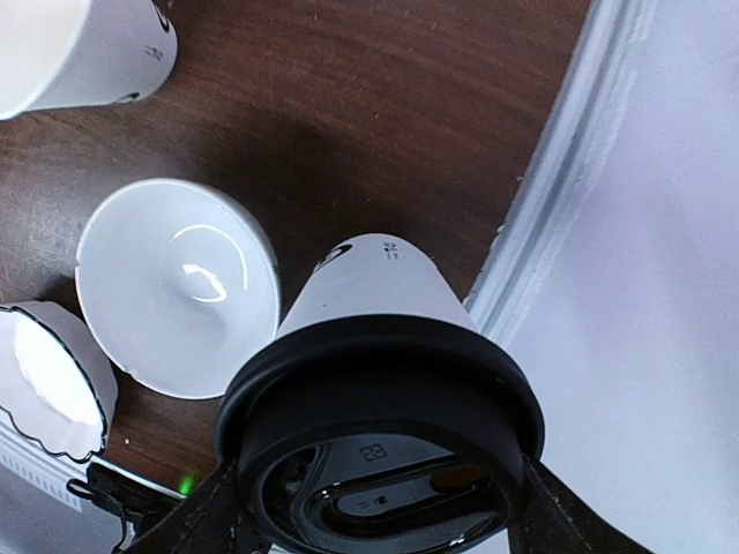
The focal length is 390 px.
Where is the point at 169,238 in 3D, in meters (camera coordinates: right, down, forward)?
(-0.121, -0.021, 0.208)

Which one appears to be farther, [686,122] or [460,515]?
[686,122]

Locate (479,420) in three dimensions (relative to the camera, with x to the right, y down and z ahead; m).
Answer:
(0.022, 0.030, 0.075)

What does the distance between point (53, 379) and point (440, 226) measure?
33.3cm

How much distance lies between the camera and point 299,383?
0.260 feet

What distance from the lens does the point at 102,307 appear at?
0.18 meters

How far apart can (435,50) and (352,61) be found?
49mm

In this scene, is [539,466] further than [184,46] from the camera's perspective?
No

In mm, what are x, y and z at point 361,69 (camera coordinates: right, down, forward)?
(-8, -117, 204)

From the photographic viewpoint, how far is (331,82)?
0.21 m

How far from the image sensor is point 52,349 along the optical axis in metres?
0.23

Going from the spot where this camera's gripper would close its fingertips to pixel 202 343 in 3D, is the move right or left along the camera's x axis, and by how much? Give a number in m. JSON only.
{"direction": "left", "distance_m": 0.103}

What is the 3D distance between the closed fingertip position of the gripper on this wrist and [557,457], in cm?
15.3

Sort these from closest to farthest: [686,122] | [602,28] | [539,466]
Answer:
[539,466] → [686,122] → [602,28]

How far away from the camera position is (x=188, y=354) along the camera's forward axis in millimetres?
204

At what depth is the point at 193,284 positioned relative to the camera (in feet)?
0.74

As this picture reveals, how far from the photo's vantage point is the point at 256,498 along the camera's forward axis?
0.251 ft

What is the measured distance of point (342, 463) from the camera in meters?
0.08

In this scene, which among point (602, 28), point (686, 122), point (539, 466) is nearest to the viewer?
point (539, 466)

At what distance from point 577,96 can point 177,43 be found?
0.846 feet

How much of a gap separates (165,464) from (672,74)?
0.50 m

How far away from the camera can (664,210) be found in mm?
178

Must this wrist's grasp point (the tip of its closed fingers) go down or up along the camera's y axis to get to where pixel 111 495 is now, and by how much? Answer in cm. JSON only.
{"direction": "down", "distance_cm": 17.5}

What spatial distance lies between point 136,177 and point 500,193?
0.23 m

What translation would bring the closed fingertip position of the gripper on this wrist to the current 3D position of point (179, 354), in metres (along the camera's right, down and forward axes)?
(-0.114, -0.008, 0.111)

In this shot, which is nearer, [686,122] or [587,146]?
[686,122]

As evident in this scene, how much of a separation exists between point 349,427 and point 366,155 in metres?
0.18
